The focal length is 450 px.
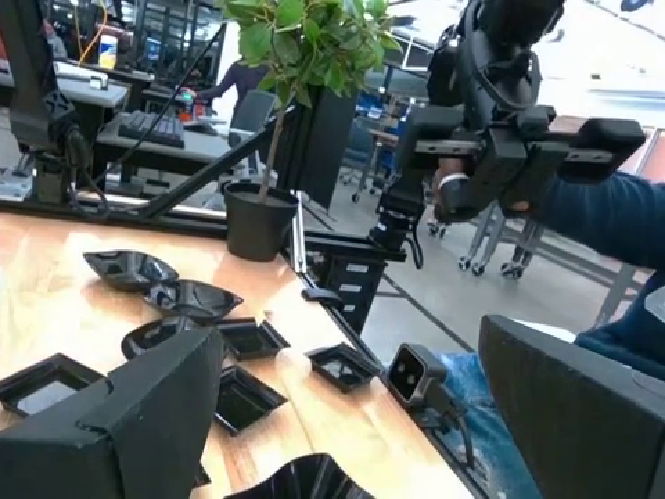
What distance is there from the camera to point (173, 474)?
7.6cm

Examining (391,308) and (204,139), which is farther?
(391,308)

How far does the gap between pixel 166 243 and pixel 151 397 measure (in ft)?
2.085

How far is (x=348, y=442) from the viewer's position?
14.37 inches

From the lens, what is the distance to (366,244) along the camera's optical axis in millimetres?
905

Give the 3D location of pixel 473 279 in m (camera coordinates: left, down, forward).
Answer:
(-1.009, 0.216, 3.301)

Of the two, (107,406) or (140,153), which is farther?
(140,153)

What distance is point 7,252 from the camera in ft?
1.617

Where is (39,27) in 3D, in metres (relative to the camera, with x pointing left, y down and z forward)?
(0.363, -0.276, 0.531)

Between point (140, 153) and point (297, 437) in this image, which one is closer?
point (297, 437)

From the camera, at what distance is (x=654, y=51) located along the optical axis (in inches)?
159.92

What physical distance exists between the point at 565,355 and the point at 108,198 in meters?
0.758

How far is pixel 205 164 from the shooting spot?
3.641 ft

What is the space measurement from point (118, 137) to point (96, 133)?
0.166 ft

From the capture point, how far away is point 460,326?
240.8 cm

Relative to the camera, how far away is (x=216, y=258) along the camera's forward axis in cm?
66.6

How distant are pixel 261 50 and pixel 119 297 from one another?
33.6 centimetres

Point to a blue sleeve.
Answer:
[635,237]
